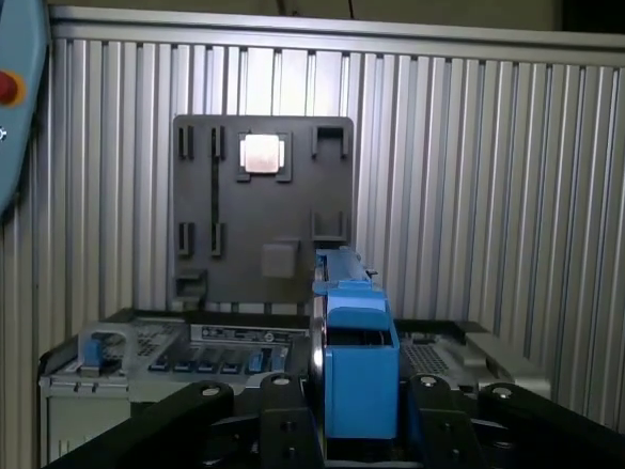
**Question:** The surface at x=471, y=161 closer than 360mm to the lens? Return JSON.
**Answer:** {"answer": false}

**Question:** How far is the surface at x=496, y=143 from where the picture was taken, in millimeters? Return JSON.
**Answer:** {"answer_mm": 494}

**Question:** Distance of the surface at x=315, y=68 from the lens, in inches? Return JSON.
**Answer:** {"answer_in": 19.1}

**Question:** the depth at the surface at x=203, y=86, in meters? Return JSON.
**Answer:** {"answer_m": 0.486}

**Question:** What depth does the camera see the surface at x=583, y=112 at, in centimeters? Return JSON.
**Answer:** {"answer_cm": 49.2}

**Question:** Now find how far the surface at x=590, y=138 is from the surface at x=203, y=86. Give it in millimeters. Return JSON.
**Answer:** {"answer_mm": 459}

